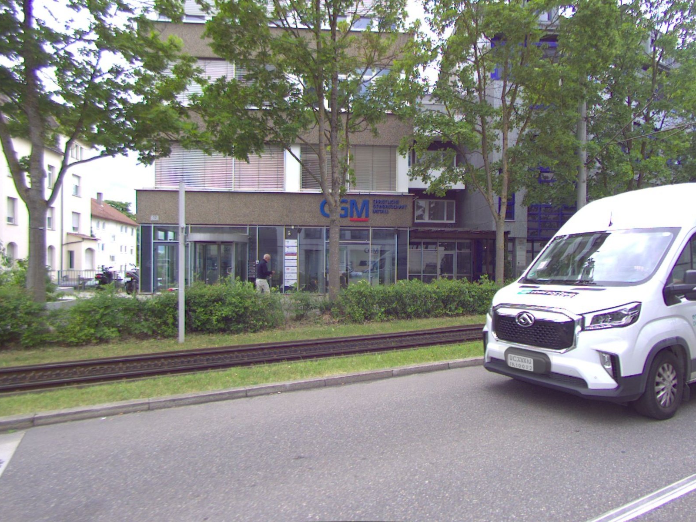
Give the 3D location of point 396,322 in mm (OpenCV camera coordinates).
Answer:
(1251, 1529, 10962)

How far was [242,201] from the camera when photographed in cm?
1786

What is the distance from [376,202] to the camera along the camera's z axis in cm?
1808

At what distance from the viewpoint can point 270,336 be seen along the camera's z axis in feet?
30.4

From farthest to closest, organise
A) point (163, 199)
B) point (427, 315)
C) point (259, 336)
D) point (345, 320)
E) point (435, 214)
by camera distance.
1. point (435, 214)
2. point (163, 199)
3. point (427, 315)
4. point (345, 320)
5. point (259, 336)

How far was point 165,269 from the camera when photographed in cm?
1932

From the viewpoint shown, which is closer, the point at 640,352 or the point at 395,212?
the point at 640,352

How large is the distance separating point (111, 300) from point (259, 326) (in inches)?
118

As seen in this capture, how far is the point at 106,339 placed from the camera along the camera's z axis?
8390 millimetres

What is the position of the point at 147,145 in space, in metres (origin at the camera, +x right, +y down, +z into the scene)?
(-4.23, -2.35, 9.17)

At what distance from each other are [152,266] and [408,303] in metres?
11.5

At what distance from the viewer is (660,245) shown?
5.53 metres

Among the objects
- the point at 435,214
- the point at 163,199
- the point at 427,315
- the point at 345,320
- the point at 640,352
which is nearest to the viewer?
the point at 640,352

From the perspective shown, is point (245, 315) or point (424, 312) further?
point (424, 312)

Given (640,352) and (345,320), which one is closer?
(640,352)

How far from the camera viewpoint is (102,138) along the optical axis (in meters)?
9.15

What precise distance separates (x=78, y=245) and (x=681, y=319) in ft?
154

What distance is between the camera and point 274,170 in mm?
18050

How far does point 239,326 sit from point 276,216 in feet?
29.3

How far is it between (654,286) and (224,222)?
1595cm

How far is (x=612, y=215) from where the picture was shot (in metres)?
6.07

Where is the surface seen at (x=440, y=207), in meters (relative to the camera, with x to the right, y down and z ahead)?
(7.28, -4.00, 33.38)

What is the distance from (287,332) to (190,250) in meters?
9.17
